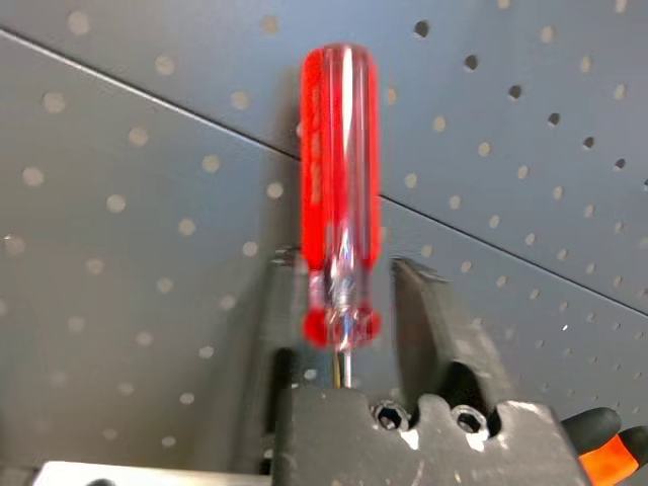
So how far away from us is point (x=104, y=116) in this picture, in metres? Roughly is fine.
0.13 metres.

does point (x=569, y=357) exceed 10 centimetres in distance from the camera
Yes.

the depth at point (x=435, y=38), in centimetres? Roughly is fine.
15 centimetres.

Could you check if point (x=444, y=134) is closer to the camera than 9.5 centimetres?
No.

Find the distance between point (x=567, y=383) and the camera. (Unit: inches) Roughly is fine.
9 inches.

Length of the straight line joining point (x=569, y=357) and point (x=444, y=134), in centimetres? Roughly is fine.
16 centimetres.

